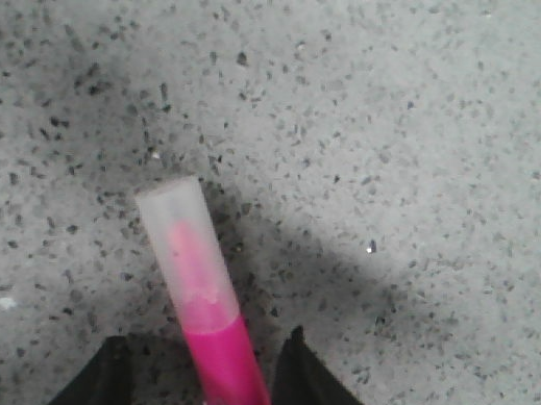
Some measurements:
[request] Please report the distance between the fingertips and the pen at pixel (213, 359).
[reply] ~0.3 inches
